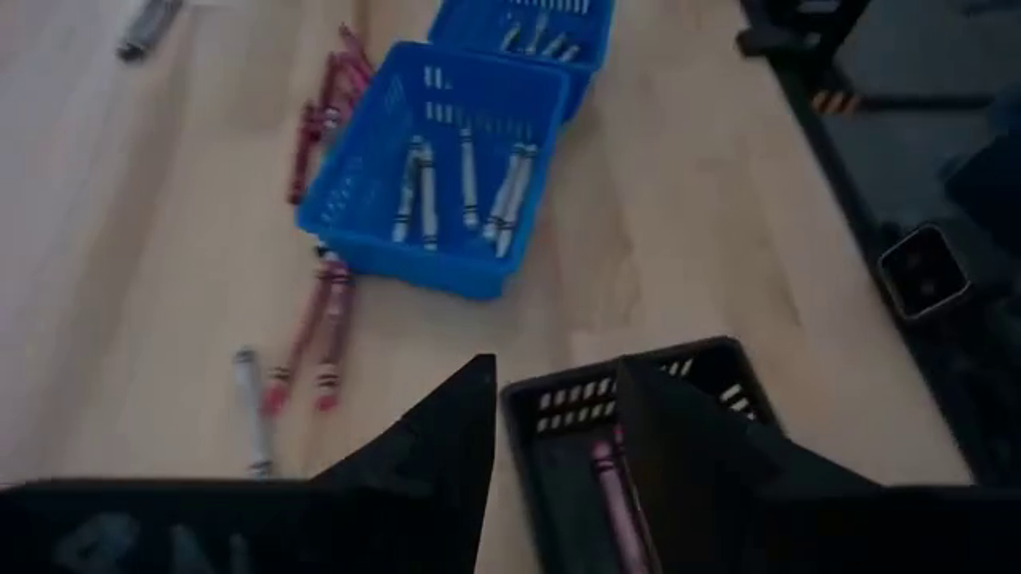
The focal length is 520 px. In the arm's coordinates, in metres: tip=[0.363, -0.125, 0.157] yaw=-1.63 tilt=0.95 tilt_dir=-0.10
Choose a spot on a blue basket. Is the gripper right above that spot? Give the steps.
Blue basket: at (501, 94)
Spot straight below the gripper: (523, 508)
Error right in the picture ≈ -0.013 m
Error up in the picture ≈ 0.251 m
Picture right, in the arm's axes = (cos(yaw), sin(yaw)) = (cos(-1.63), sin(-1.63)) = (-0.059, -0.998)
Picture up, in the arm's axes = (-sin(yaw), cos(yaw)) = (0.998, -0.059)
Move = error right × picture right + error up × picture up = -0.013 × (-0.059, -0.998) + 0.251 × (0.998, -0.059) = (0.251, -0.002) m
New position = tip + move = (0.363, -0.125) + (0.251, -0.002) = (0.614, -0.127) m
Distance to move = √(0.251² + (-0.002)²) = 0.251 m
Lined up (within 0.02 m)? 0.251 ≥ 0.02, so no
